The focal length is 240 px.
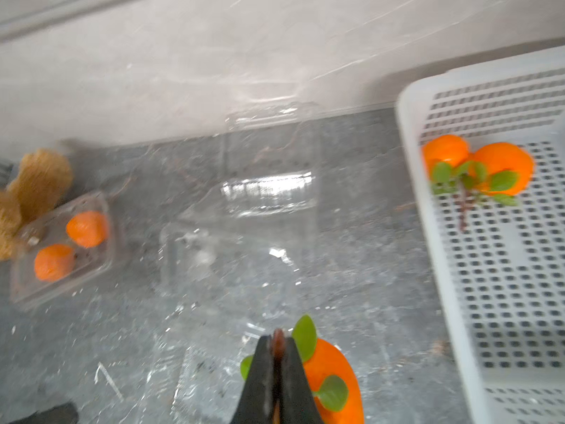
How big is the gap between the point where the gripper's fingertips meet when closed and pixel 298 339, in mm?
20

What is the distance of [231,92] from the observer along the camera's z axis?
1.250 feet

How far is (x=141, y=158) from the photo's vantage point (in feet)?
1.515

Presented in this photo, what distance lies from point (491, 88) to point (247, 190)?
335 mm

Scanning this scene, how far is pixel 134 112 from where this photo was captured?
0.426 metres

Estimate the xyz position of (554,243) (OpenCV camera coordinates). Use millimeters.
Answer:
(335, 36, 298)

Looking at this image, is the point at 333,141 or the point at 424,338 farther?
the point at 333,141

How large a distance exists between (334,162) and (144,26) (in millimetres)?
306

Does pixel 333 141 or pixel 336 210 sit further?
pixel 333 141

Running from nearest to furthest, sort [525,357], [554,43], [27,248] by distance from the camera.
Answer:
[525,357], [554,43], [27,248]

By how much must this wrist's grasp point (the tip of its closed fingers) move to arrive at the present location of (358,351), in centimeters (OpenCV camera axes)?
(9.7, 11.4, 20.9)

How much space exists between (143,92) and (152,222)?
20.2 cm

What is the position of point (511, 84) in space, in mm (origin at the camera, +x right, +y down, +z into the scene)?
(248, -129, 262)

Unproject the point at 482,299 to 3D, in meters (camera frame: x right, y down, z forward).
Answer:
(0.247, 0.101, 0.297)

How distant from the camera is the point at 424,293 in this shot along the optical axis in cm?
30.9

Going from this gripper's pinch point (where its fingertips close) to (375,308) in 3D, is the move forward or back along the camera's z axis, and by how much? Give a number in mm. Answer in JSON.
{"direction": "forward", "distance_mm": 220}

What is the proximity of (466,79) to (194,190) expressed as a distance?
0.404 meters

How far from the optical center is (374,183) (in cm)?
36.6

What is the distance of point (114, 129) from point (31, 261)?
0.255m

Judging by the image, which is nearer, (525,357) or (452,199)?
(525,357)

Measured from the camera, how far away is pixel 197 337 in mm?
342

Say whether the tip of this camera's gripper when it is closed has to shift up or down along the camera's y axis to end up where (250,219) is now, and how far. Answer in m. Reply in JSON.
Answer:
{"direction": "up", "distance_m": 0.039}

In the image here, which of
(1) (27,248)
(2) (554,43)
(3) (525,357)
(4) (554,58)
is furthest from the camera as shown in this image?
(1) (27,248)

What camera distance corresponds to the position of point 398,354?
295 mm

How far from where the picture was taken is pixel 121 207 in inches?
17.14

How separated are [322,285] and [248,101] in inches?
11.71

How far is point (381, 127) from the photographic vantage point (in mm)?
392
